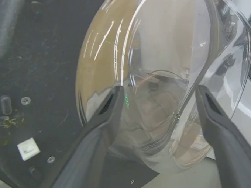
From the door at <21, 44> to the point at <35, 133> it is 89 mm.
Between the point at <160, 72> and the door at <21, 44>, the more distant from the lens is the point at <160, 72>.
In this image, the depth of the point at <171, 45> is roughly 205 mm.
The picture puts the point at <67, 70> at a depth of 197 mm.
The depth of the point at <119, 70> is 198 mm.
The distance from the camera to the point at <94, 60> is 200 mm.
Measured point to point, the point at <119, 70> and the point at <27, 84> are 84 mm apart.
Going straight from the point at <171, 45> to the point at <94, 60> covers 88 mm.
